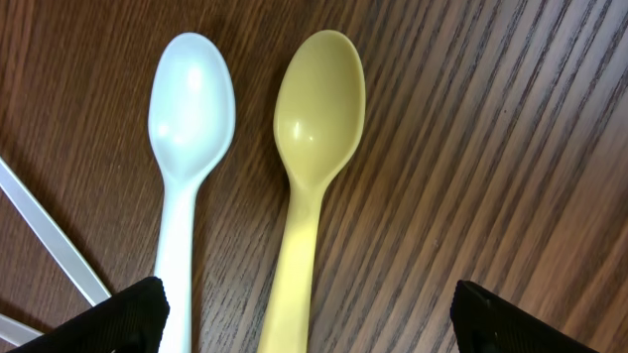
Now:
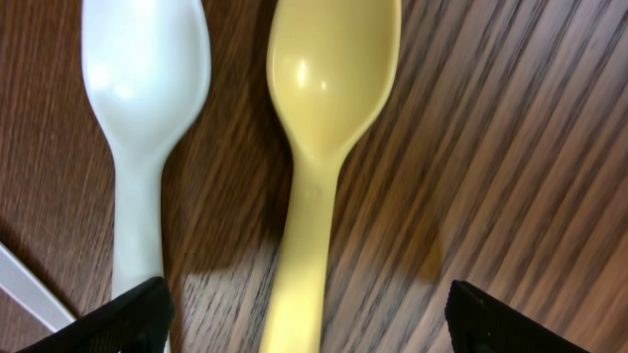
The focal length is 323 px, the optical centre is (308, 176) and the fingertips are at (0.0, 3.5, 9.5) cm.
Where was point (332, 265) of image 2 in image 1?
[319, 271]
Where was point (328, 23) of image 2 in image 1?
[316, 94]
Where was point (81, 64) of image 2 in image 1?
[145, 117]
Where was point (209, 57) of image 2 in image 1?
[234, 114]
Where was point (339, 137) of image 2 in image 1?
[322, 172]
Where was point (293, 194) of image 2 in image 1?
[289, 213]
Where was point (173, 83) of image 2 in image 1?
[209, 133]
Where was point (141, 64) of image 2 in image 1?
[188, 120]
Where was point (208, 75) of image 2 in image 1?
[233, 127]
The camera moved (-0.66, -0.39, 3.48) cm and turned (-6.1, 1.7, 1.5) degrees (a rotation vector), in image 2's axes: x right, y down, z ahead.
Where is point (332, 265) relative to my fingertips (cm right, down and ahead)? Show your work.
In image 1: (319, 271)
Lens distortion: small
Without the rotation = (319, 271) rotated by (6.1, -1.7, -1.5) degrees = (311, 234)
Disparity in y = 234 − 265 = -31 px
Pixels from centre = 234 − 176 = 58 px
Depth = (focal length × move down − pixels from centre × move ahead) ÷ disparity = (323 × (-0.39) − 58 × 3.48) ÷ (-31) = (-125.97 − 201.84) ÷ (-31) = -327.81 ÷ (-31) = 10.6 cm
Right of the camera = (x − centre x) × depth ÷ focal length = (332 − 308) × 10.6 ÷ 323 = 0.8 cm
Down from the camera = (y − centre y) × depth ÷ focal length = (265 − 176) × 10.6 ÷ 323 = 2.9 cm
Offset = (right, down, depth) − fingertips = (0.8, 2.9, 10.6) − (0.0, 3.5, 9.5) = (0.8, -0.6, 1.1) cm
Between the fingers? maybe
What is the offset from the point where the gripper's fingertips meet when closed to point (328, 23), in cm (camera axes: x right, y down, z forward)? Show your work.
In image 1: (316, 94)
Lens distortion: small
Without the rotation = (316, 94) rotated by (6.1, -1.7, -1.5) degrees = (304, 56)
Disparity in y = 56 − 23 = 33 px
Pixels from centre = 56 − 176 = -120 px
Depth = (focal length × move down − pixels from centre × move ahead) ÷ disparity = (323 × (-0.39) − (-120) × 3.48) ÷ 33 = (-125.97 − (-417.6)) ÷ 33 = 291.63 ÷ 33 = 8.8 cm
Right of the camera = (x − centre x) × depth ÷ focal length = (328 − 308) × 8.8 ÷ 323 = 0.5 cm
Down from the camera = (y − centre y) × depth ÷ focal length = (23 − 176) × 8.8 ÷ 323 = -4.2 cm
Offset = (right, down, depth) − fingertips = (0.5, -4.2, 8.8) − (0.0, 3.5, 9.5) = (0.5, -7.7, -0.7) cm
Between the fingers? no
